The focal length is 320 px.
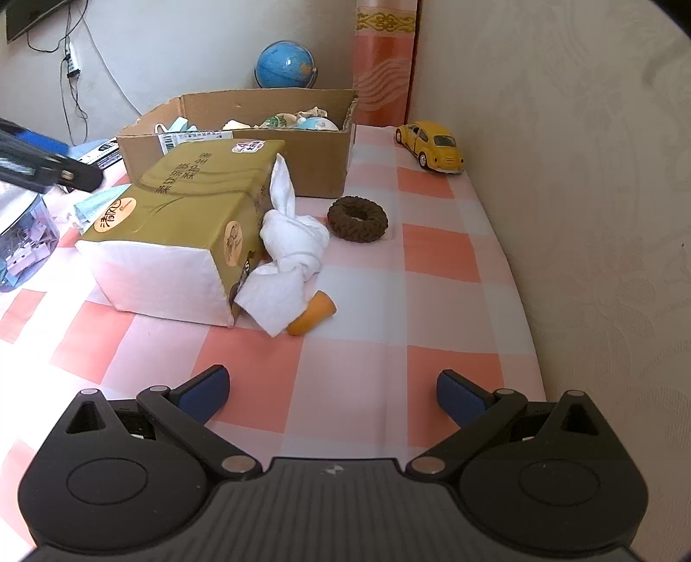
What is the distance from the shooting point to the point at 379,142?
1.201ft

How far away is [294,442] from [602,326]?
0.158 metres

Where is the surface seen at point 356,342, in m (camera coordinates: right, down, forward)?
(0.010, 0.024, 0.169)

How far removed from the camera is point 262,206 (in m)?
0.189

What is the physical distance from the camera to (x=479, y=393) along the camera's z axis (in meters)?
0.095

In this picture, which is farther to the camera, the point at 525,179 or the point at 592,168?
the point at 525,179

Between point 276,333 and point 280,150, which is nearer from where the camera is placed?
point 276,333

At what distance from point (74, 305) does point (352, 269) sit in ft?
0.672

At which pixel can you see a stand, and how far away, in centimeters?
(285, 65), 80.9 centimeters

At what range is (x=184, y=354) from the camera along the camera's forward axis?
6.30 inches

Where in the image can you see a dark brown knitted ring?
[357,218]

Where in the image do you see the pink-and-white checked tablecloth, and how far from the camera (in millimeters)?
(435, 255), 220 millimeters

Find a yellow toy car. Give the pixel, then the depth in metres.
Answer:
[432, 146], 0.304 metres

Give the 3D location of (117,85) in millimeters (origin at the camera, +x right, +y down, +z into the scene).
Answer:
(-978, -939, 942)

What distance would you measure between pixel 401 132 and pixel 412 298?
0.862 ft

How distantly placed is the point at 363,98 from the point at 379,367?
2.480 ft

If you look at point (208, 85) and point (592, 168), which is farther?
point (208, 85)

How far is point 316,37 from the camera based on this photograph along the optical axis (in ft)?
2.880

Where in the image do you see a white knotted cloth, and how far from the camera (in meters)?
(289,255), 0.178 meters

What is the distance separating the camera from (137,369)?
0.151 metres

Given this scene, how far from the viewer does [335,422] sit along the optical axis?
0.455 feet

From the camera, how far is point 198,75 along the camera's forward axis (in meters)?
0.972
